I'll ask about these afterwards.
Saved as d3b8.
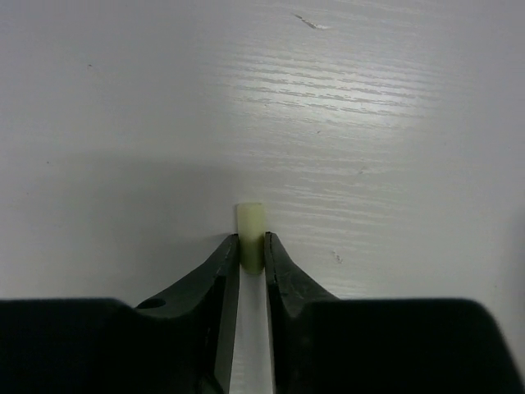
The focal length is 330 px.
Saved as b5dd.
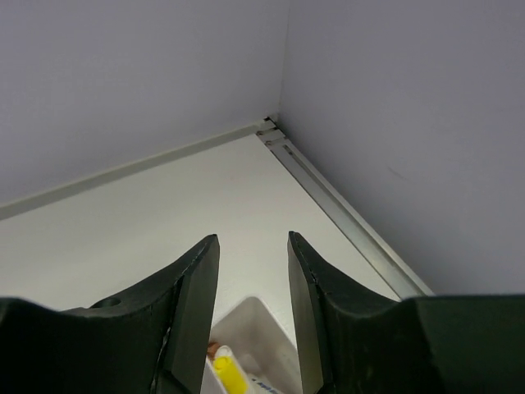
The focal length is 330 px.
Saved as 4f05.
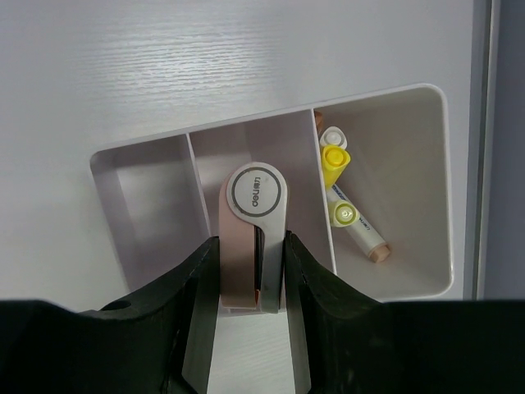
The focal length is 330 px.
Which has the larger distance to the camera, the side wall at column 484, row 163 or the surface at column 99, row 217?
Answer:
The side wall at column 484, row 163
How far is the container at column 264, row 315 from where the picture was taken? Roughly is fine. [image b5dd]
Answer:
22 centimetres
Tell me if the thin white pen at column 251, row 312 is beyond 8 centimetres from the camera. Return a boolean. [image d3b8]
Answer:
True
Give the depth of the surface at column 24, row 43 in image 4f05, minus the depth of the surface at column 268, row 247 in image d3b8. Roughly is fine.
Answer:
7 centimetres
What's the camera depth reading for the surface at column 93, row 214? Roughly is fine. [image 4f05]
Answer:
22 centimetres
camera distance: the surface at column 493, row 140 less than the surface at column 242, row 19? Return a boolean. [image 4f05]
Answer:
False
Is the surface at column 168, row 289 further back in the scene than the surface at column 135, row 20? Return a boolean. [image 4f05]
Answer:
False
